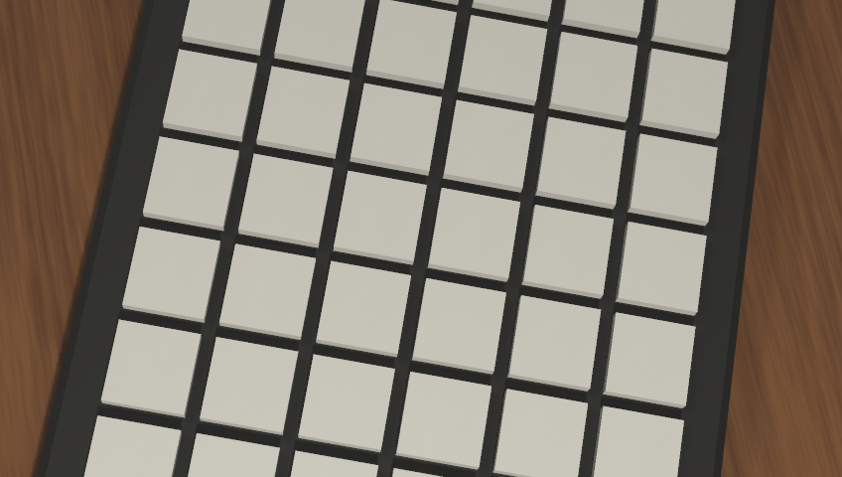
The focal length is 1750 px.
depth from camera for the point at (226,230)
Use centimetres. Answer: Somewhere near 34.6 cm.
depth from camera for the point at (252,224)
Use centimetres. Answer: Somewhere near 34.3 cm.
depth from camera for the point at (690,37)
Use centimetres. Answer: Somewhere near 36.2 cm.
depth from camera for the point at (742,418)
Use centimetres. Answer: Somewhere near 35.7 cm.
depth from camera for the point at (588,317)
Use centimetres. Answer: Somewhere near 34.3 cm.
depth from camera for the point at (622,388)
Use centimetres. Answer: Somewhere near 34.0 cm.
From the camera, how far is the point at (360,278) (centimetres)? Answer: Roughly 34.2 cm from the viewpoint.
